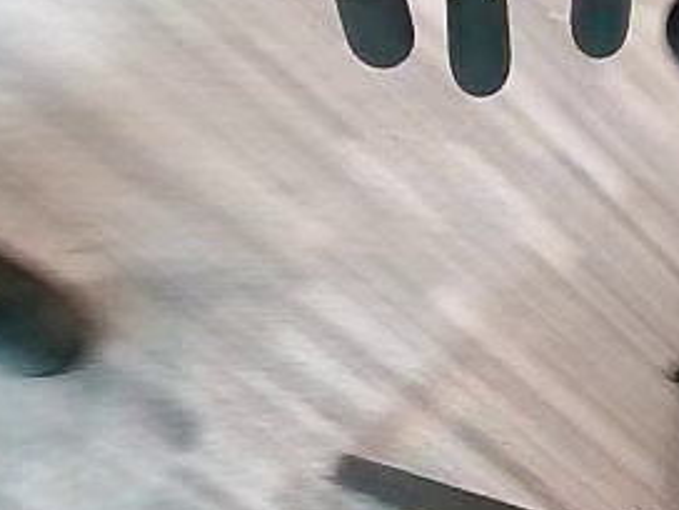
Q: Does the gap between the lens and the spot at pixel x=168, y=441 exceed 40 in?
A: no
Q: Quick one: the spot at pixel x=136, y=358 or the spot at pixel x=483, y=246, which is farther out from the camera?
A: The spot at pixel x=483, y=246 is the farther one.
Q: What's the z-distance of the spot at pixel x=570, y=441 from the camera?
A: The depth is 28.0 in.
Q: Is it more than 30 in from the camera to the spot at pixel x=106, y=286?
A: no
Q: What's the distance from my viewpoint to the spot at pixel x=238, y=393?
A: 23.9 in.
Q: Find the real distance, not the image one, between the spot at pixel x=136, y=358 and the spot at pixel x=570, y=441.
A: I'd say 15.6 in.
Q: Estimate depth: the spot at pixel x=273, y=386.
A: Depth: 24.2 in.
